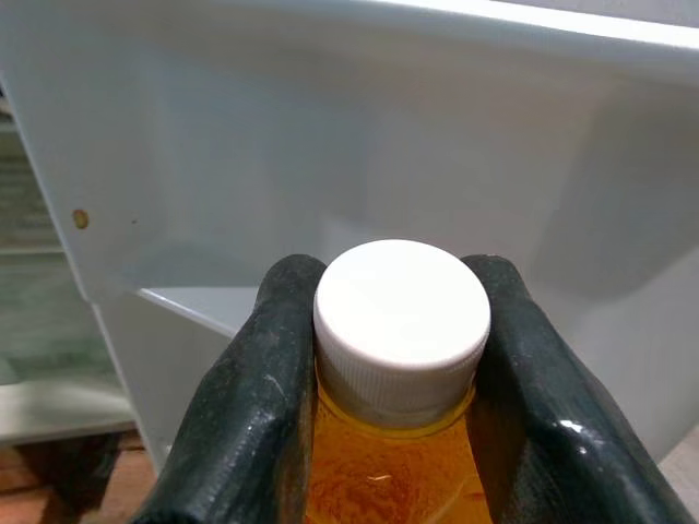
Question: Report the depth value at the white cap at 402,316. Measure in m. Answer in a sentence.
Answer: Its depth is about 0.068 m.

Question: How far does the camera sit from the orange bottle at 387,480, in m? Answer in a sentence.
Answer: The orange bottle at 387,480 sits about 0.086 m away.

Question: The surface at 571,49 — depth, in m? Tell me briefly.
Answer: Maybe 0.125 m.

